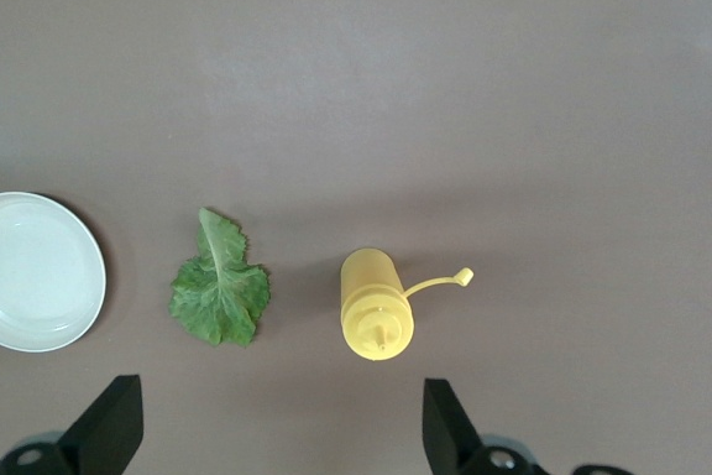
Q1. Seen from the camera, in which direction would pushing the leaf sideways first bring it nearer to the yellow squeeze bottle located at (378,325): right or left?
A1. Right.

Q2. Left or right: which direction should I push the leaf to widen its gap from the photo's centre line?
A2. Left.

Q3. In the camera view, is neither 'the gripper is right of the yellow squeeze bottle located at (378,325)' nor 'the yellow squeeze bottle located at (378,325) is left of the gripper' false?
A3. No.

